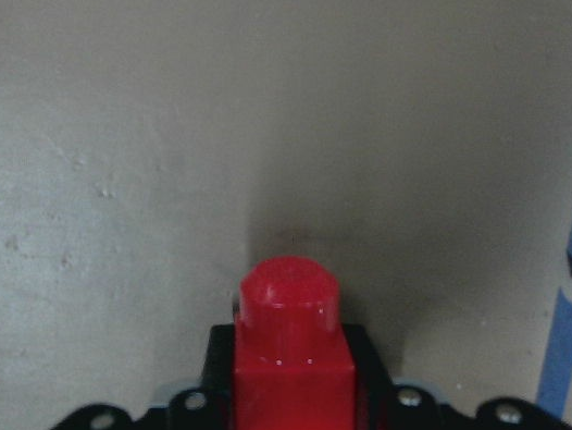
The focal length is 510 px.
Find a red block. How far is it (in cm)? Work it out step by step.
Pixel: (293, 364)
Edges: (236, 346), (347, 346)
Apparent size = 347 - 236 = 111 px
Physical size ≈ 2.9 cm
Depth = focal length * physical size / apparent size = 510 * 2.9 / 111 = 13.3 cm
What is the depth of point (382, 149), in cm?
14.8
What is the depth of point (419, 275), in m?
0.156
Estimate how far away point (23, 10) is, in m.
0.142
